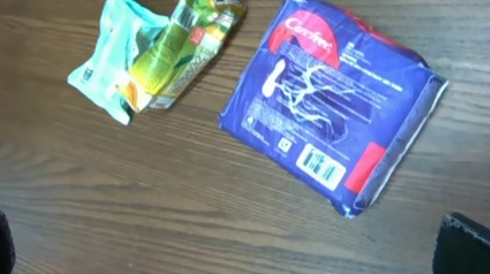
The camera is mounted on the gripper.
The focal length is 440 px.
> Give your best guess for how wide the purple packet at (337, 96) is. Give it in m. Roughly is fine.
0.13 metres
